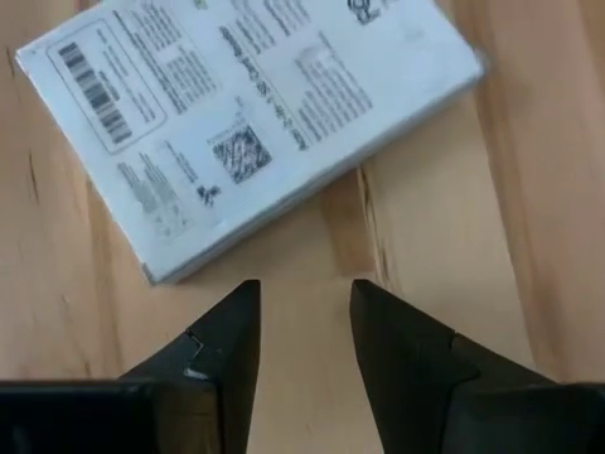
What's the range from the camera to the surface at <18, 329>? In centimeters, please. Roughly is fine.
12
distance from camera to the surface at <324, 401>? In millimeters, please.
124
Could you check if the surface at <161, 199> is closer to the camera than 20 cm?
Yes.
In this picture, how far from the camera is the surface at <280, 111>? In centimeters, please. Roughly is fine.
11
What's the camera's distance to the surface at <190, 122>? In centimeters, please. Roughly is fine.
11
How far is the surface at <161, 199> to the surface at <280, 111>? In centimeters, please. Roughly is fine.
4
